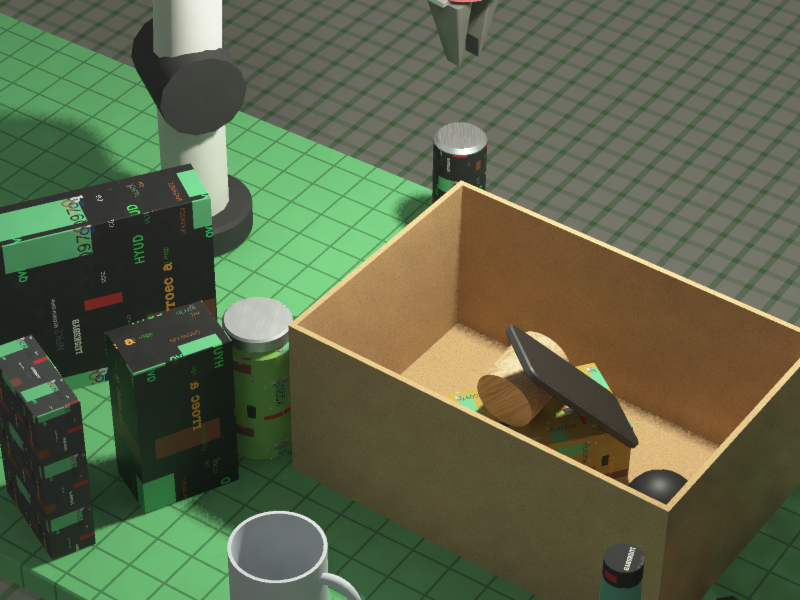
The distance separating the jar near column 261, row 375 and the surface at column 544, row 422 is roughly 0.25 m.
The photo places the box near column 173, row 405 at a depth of 1.97 m.
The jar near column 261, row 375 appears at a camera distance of 2.01 m.
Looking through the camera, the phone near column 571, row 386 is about 1.96 m away.
